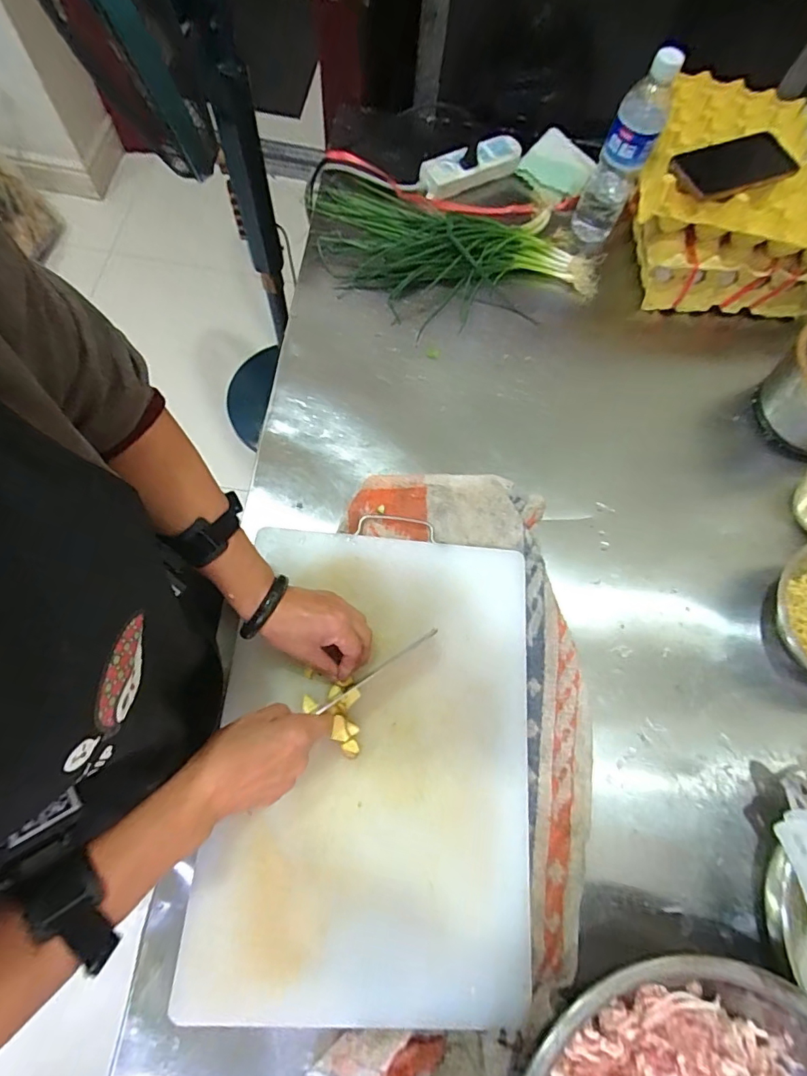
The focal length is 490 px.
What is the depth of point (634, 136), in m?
0.626
